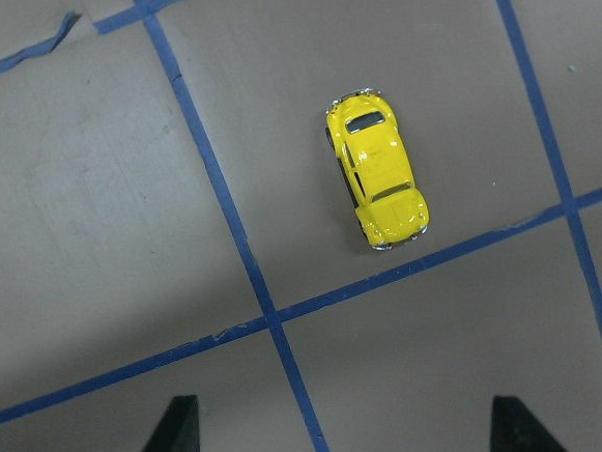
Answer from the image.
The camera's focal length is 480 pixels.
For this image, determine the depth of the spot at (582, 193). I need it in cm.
35.8
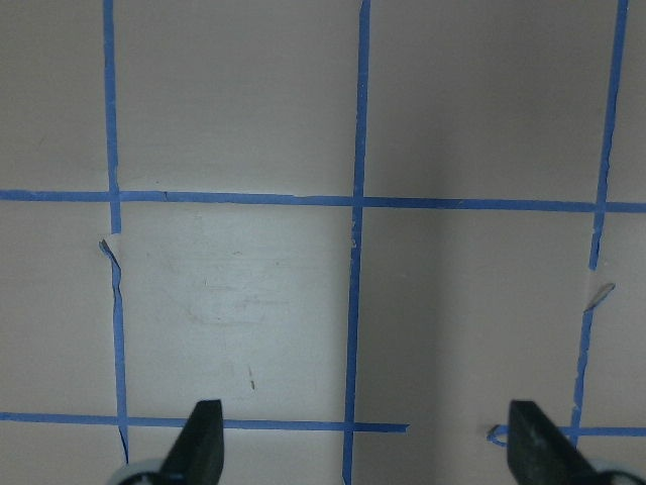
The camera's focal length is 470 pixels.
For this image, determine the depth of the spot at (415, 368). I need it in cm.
49.1
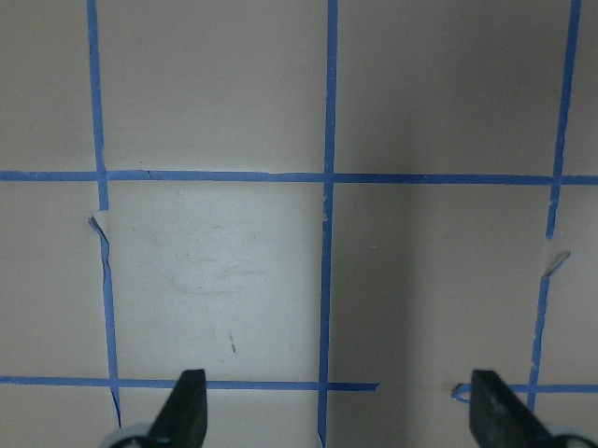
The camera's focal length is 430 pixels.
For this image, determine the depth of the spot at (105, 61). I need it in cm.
44.2
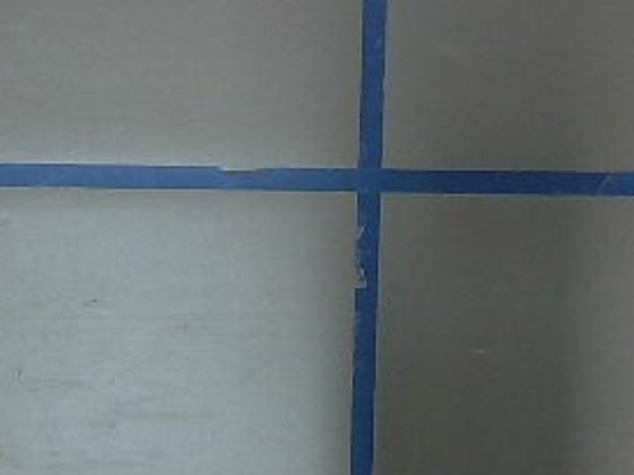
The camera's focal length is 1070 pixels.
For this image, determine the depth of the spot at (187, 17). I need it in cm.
45.4
